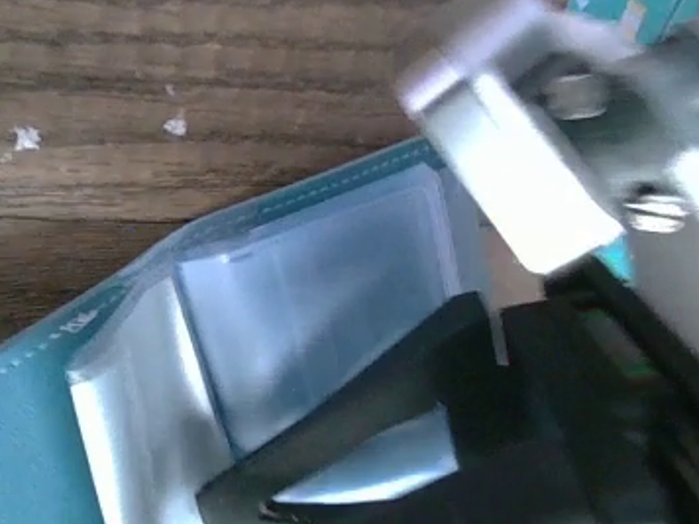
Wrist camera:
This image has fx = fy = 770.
**How far away does the spot at 71,230 sit from the point where this was shot?
a. 29.9 cm
b. 16.1 cm**
b. 16.1 cm

**Please identify which of the spot at 122,454 and the spot at 676,163 is nearest the camera.
a. the spot at 122,454
b. the spot at 676,163**
b. the spot at 676,163

**depth of the spot at 578,61
a. 10.3 cm
b. 79.6 cm
c. 20.4 cm
d. 40.3 cm**
a. 10.3 cm

